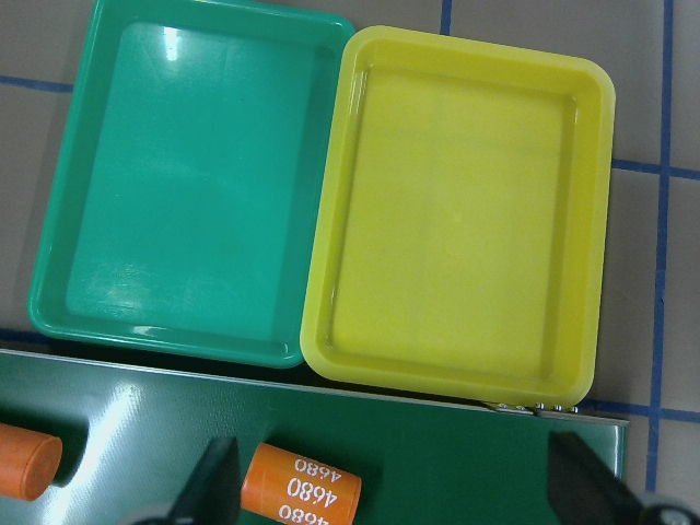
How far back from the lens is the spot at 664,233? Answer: Around 498 millimeters.
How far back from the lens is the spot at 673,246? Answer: Around 497 millimeters.
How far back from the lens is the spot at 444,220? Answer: Around 487 millimeters.
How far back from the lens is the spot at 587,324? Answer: Around 452 millimeters.
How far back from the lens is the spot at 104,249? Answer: Around 468 millimeters.
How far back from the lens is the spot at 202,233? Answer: Around 475 millimeters.
